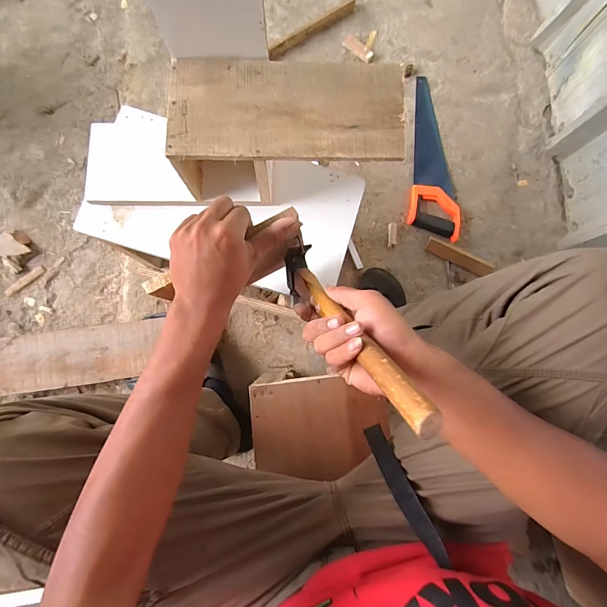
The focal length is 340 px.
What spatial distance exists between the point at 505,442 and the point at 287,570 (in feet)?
0.894

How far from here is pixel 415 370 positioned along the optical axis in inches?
11.08

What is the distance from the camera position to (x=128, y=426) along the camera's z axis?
292 mm

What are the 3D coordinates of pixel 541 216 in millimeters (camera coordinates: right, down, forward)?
(576, -210, 823)

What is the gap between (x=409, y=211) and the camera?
82.2 centimetres

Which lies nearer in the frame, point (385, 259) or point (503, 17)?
point (385, 259)

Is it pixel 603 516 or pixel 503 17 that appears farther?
pixel 503 17

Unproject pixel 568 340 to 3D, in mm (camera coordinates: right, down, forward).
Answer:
(263, 37, 337)

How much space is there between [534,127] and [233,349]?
0.917 m

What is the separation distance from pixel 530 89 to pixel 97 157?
1010mm

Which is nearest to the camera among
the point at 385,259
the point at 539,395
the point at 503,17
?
the point at 539,395

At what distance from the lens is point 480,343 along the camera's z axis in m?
0.398

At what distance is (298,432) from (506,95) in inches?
37.97

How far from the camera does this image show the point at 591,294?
0.331 meters

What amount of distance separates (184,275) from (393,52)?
35.89 inches

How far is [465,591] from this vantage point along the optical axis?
0.269m

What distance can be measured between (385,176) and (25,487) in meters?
0.828

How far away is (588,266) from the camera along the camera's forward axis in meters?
0.341

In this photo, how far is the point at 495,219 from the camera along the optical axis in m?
0.815

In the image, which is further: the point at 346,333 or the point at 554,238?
the point at 554,238

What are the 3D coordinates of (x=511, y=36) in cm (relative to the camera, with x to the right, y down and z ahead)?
(54.5, -69.9, 89.2)

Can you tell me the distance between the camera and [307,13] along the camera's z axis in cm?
88.5

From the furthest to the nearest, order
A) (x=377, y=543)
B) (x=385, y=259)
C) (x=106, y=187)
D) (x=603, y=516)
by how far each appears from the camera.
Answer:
(x=385, y=259) > (x=106, y=187) > (x=377, y=543) > (x=603, y=516)
